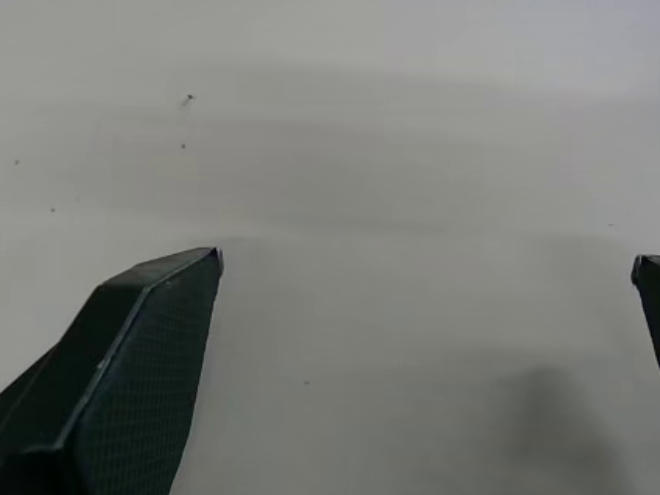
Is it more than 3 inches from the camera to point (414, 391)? Yes.
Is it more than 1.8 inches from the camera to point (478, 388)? Yes.
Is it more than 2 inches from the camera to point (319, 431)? Yes.
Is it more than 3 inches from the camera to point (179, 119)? Yes.
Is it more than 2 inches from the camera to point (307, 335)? Yes.
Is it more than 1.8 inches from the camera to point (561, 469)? Yes.
